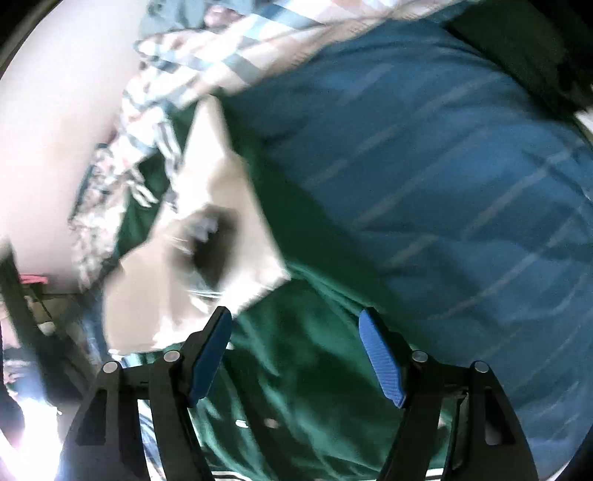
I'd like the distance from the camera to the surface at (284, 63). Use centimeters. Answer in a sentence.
The surface at (284, 63) sits 21.7 centimeters from the camera.
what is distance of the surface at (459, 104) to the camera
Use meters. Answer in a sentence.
From where the picture was taken, the surface at (459, 104) is about 0.138 meters away.
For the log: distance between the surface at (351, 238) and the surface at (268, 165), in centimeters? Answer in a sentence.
The Euclidean distance from the surface at (351, 238) to the surface at (268, 165) measures 10.9 centimeters.
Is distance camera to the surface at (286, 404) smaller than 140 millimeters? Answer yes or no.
no
